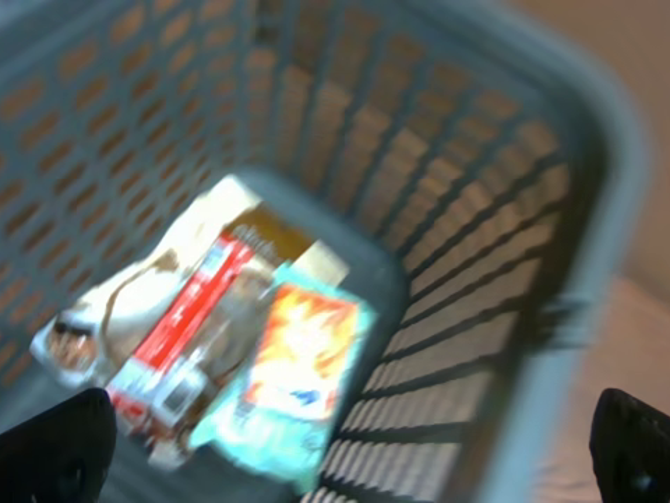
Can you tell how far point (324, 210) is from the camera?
18.2 inches
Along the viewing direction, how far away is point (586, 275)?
7.6 inches
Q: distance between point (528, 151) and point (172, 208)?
11.8 inches
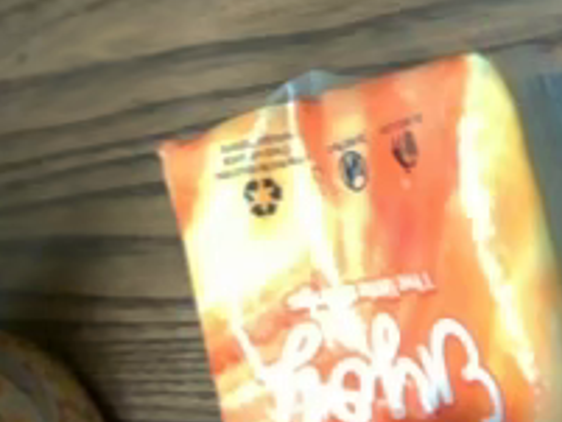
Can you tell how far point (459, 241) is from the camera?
3.6 inches
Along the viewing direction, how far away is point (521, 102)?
3.5 inches
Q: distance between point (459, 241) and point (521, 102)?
0.6 inches
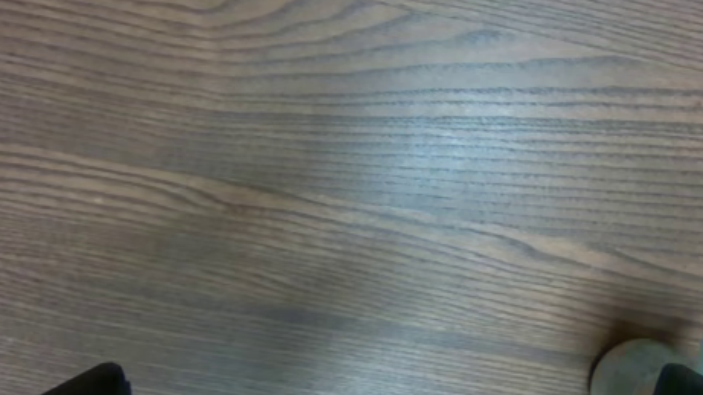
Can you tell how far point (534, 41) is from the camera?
11.9 inches
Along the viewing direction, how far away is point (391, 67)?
11.9 inches
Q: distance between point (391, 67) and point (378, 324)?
6.3 inches
